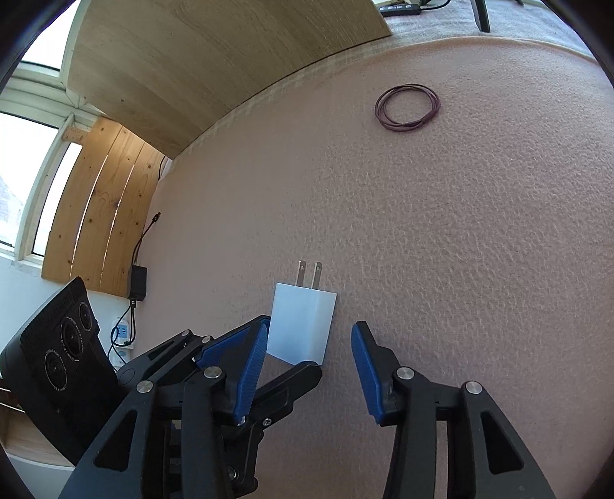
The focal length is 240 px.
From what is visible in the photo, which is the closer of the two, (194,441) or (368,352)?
(194,441)

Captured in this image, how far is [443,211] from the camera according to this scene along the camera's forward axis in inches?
4.58

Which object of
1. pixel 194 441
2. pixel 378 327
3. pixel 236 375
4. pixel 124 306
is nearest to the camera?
pixel 194 441

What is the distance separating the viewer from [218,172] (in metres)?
0.292

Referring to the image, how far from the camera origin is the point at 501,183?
0.095 metres

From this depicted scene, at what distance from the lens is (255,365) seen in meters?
0.088

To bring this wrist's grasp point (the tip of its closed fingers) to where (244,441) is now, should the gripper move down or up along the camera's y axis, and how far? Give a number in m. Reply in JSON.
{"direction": "down", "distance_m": 0.039}

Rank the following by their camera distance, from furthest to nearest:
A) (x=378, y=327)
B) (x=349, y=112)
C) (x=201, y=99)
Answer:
1. (x=201, y=99)
2. (x=349, y=112)
3. (x=378, y=327)

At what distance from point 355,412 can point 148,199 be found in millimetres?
666

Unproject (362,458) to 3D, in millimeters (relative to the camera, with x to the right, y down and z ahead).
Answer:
(34, 121, 111)

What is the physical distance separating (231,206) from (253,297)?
0.114 metres

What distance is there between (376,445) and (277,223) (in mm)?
180

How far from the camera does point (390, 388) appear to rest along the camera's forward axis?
2.69 inches

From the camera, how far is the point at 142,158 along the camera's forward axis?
0.488 meters

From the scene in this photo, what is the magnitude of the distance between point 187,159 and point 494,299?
52.5cm

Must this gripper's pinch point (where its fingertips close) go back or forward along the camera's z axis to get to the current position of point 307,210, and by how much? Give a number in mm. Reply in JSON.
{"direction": "forward", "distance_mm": 48}

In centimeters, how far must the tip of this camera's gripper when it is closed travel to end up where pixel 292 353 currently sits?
2.0

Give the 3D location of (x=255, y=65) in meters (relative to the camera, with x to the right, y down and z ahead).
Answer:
(-0.075, -0.287, 0.241)

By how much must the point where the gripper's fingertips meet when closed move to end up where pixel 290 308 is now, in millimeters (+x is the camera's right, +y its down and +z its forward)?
(-12, -11, 12)

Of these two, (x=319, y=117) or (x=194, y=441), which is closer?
(x=194, y=441)

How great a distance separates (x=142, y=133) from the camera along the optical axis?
0.392 metres

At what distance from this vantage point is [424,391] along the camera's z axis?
62 mm

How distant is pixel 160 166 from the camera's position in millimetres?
521

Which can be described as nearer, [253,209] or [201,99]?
[253,209]

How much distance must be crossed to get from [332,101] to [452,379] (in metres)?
0.242

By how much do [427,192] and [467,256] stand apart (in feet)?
0.149

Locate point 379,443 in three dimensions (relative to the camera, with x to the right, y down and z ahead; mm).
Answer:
(43, 106, 108)
